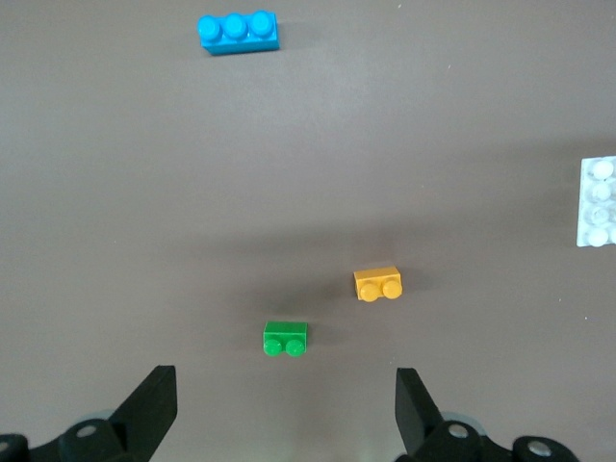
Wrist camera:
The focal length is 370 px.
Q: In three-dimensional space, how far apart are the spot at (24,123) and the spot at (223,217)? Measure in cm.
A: Approx. 30.0 cm.
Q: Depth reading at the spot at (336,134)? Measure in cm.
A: Approx. 51.1 cm.
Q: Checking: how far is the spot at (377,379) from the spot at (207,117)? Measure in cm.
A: Approx. 47.2 cm.
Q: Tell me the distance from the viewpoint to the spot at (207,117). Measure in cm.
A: Approx. 50.8 cm.
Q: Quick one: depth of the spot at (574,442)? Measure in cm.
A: Approx. 61.9 cm.
